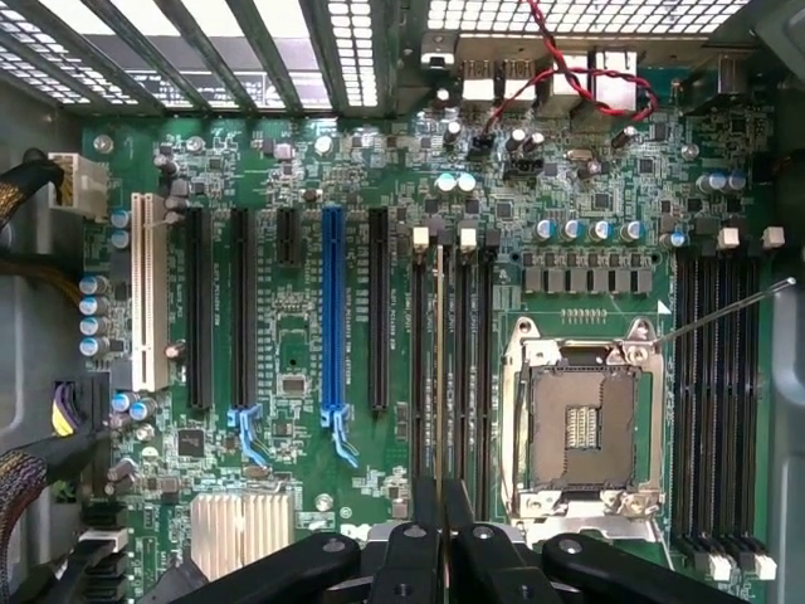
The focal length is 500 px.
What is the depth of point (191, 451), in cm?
22.9
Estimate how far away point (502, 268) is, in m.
0.232
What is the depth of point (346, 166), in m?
0.229
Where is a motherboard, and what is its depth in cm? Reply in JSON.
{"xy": [288, 188], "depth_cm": 22.9}
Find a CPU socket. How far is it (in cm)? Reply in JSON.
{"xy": [581, 428], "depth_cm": 23.3}
